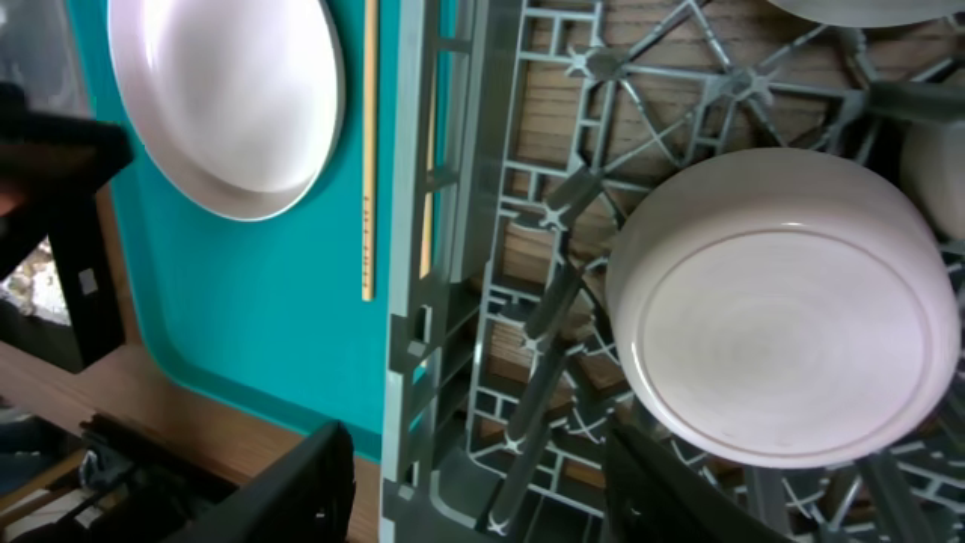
the tray @ (263, 331) left/right of gripper	left
the bowl @ (781, 299) camera depth (inches)	5.9
jaw tips to the tray @ (263, 331) forward along the gripper's axis (inches)	10.4
lateral correction for the bowl @ (781, 299) (inches; positive means right)	3.7
